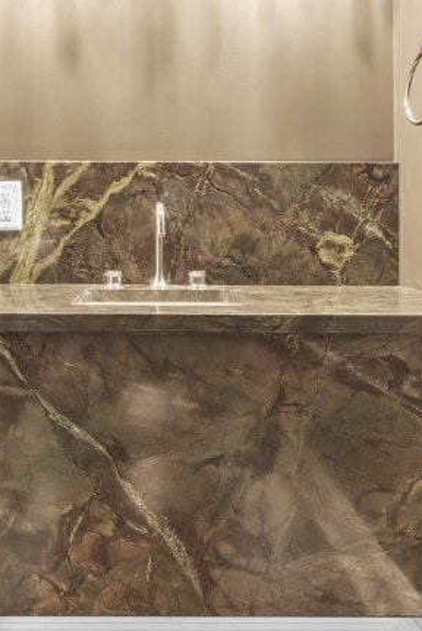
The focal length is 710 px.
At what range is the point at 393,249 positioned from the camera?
172cm

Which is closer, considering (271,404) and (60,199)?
(271,404)

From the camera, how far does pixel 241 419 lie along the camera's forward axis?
3.57ft

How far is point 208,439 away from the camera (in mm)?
1088

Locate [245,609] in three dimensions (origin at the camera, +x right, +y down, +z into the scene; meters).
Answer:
(0.05, 0.43, 1.11)

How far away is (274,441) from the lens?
1.10 m

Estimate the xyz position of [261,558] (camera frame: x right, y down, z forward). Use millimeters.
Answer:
(73, 358, 1108)

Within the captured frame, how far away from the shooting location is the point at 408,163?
1.65 m

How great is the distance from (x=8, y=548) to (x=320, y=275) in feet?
3.08

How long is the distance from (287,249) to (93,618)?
0.96m

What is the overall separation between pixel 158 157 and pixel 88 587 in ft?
3.17

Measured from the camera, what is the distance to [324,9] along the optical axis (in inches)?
65.2

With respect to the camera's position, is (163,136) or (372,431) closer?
(372,431)

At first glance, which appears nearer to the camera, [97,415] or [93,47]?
[97,415]

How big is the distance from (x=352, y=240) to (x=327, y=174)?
0.17 metres

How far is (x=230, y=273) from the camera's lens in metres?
1.67

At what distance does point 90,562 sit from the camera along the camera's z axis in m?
1.09

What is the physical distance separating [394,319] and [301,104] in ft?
2.56

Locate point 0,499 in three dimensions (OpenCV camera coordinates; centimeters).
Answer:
(-31, 27, 107)

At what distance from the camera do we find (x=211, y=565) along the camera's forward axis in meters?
1.10

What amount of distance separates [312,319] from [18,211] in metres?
0.84
